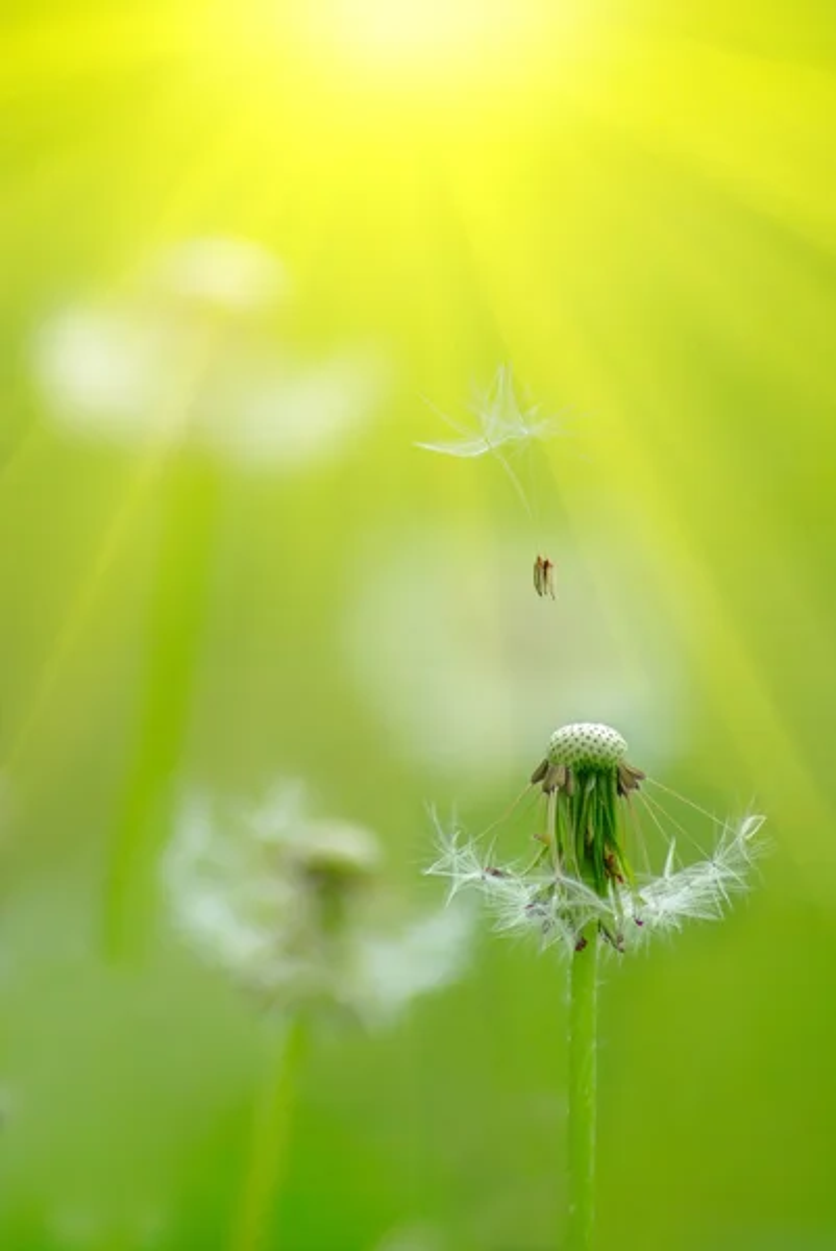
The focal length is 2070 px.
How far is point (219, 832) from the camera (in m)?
0.341
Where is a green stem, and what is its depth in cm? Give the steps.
Position in the image: (582, 1091)
Edge pixels: (578, 1249), (591, 924)
Span in pixels = √((591 − 578)² + (1249 − 924)²) = 325 px
Physical span ≈ 4.0 cm
Distance from the camera = focal length × physical span ÷ span in pixels = 2070 × 4.0 ÷ 325 = 25.5 cm
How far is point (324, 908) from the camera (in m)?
0.305
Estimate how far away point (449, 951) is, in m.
0.327
